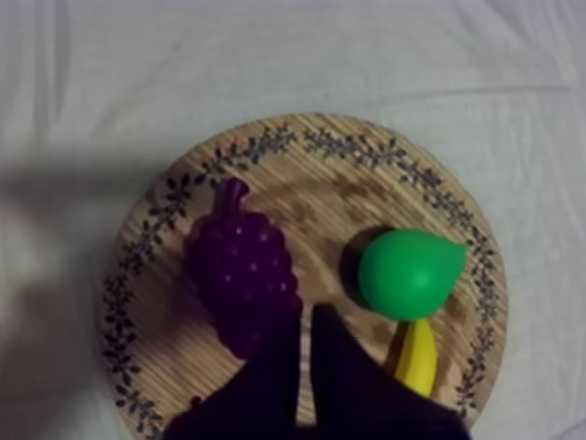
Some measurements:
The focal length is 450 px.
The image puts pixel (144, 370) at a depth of 303 millimeters.
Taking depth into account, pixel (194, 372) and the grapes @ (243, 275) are 97 millimeters apart.
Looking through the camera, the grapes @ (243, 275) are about 278 millimeters away.
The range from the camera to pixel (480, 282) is 354 millimeters.
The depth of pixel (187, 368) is 315 millimeters.
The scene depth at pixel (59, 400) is 295 millimeters.
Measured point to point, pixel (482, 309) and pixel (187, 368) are 243 millimeters apart.
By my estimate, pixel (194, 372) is 316 millimeters from the camera.
